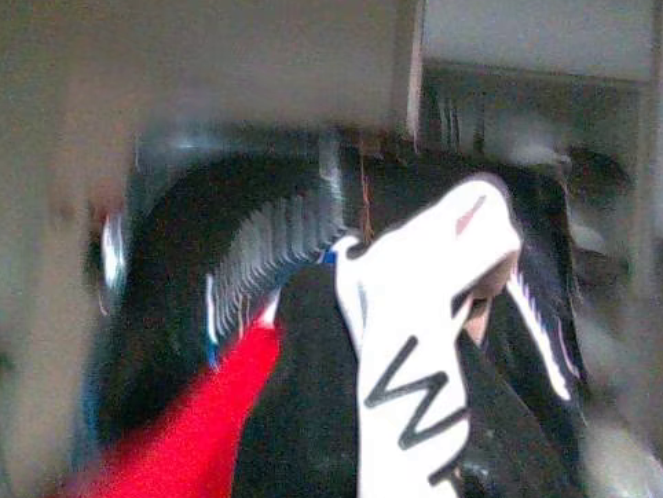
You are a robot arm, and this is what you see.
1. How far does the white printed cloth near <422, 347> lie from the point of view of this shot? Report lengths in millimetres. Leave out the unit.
65
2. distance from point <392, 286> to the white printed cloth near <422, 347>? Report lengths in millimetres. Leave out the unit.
11
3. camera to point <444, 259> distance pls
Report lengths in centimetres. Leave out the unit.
7.8
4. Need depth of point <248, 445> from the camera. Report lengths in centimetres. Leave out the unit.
6.3
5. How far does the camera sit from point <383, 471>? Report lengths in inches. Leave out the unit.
2.3
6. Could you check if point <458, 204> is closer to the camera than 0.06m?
nope
